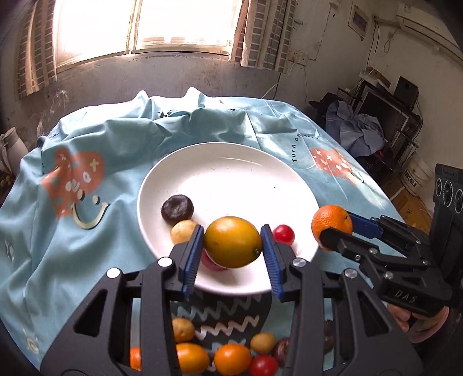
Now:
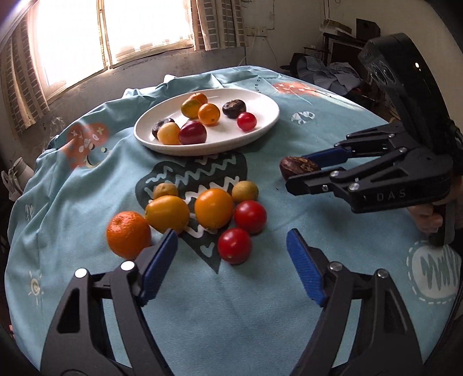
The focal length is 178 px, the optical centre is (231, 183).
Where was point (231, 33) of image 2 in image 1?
[273, 54]
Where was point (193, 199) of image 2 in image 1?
[209, 333]
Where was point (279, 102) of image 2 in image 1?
[317, 194]
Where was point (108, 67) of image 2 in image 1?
[130, 51]
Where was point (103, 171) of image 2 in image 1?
[95, 248]
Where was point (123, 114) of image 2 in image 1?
[127, 146]
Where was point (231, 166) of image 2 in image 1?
[255, 303]
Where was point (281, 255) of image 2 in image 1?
out of view
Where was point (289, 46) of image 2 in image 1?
[324, 83]
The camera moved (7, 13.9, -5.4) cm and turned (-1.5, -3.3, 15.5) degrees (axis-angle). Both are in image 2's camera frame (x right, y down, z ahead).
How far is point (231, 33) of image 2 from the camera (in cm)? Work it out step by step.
Same point in image 1: (273, 54)
Lens distortion: too large to triangulate
Depth by eye ≈ 77.3 cm
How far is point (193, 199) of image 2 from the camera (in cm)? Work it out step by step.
Same point in image 1: (209, 333)
Lens distortion: too large to triangulate
Depth by eye ≈ 19.7 cm
